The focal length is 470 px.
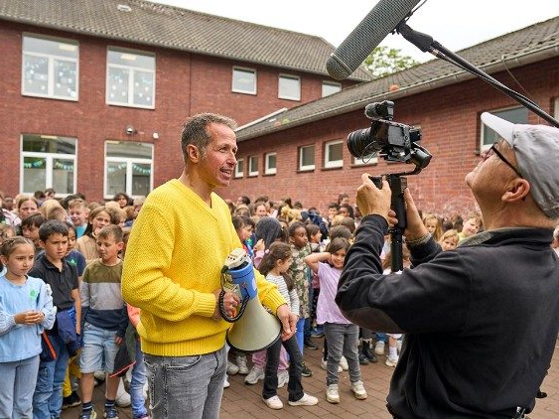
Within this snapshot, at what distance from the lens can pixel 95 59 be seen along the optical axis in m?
20.0

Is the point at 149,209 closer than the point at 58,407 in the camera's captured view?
Yes

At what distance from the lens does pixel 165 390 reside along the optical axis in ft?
7.28

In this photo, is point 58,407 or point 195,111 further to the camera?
point 195,111

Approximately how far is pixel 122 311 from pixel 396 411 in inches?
128

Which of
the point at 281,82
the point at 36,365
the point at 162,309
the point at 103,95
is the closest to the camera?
the point at 162,309

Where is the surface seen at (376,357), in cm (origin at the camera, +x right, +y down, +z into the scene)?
(124, 188, 595)

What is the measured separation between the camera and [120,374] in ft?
13.6

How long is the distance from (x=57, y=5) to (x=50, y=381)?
69.3ft

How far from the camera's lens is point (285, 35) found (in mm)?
27938

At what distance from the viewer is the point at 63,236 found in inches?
160

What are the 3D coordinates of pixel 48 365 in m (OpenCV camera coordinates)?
(-1.86, 1.26, 3.92)

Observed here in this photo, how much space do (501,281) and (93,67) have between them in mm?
21238

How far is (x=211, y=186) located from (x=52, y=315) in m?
2.08

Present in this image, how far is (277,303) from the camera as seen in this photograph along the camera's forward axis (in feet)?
8.32

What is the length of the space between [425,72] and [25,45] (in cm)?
1552

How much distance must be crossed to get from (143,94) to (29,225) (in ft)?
55.1

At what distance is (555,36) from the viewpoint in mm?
8301

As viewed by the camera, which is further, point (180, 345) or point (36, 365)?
point (36, 365)

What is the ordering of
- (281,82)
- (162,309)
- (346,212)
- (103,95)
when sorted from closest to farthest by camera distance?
(162,309), (346,212), (103,95), (281,82)

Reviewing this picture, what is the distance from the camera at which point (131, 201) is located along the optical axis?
36.6ft

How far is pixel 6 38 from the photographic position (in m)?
18.6

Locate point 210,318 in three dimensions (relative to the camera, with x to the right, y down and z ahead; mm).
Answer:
(-327, 522, 2291)
